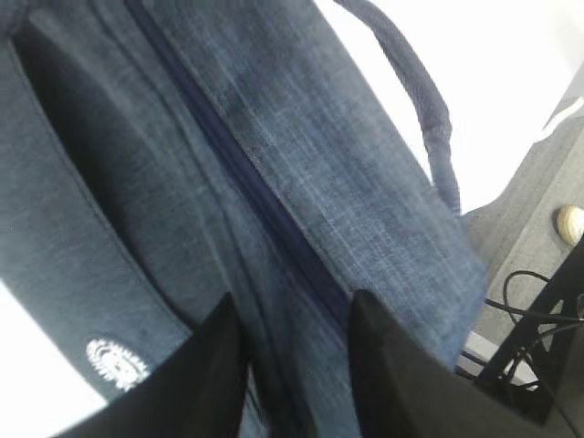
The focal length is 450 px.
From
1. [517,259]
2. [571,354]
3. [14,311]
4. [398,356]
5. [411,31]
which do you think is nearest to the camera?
[398,356]

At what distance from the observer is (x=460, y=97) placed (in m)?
0.410

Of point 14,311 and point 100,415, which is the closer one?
point 100,415

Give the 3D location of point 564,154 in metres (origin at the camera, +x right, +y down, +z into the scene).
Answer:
(0.851, -0.154, 1.416)

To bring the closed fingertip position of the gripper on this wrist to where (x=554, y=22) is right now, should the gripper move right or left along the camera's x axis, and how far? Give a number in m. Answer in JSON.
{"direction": "right", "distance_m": 0.264}

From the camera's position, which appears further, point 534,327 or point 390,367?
point 534,327

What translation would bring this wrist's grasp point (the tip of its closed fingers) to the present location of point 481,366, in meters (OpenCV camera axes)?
(0.247, 0.179, 0.478)

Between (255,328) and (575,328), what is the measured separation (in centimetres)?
48.3

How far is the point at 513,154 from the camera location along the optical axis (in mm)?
436

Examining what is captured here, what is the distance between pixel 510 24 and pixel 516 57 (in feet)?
0.107

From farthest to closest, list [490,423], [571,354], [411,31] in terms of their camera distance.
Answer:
[571,354], [411,31], [490,423]

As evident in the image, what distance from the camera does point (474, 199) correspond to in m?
0.416

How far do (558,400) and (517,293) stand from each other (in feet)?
3.029

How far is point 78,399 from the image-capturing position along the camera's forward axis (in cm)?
28.5

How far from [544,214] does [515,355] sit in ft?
3.235

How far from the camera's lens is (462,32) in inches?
16.21

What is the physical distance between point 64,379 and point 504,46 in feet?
1.497

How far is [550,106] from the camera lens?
0.457 m

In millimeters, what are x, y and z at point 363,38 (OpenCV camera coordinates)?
(58, -133, 364)

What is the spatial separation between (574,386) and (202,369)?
0.542m

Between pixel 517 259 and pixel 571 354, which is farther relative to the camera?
pixel 517 259

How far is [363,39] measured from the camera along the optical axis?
0.364 m

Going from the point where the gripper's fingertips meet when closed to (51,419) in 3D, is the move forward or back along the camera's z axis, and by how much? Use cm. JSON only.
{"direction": "forward", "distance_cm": 16.0}

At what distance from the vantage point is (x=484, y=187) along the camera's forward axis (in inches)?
16.58

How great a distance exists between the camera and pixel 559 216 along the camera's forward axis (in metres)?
1.342

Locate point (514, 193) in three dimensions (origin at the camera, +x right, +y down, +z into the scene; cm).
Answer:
(69.0, -3.1, 140.5)

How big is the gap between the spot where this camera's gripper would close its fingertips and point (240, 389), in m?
0.024
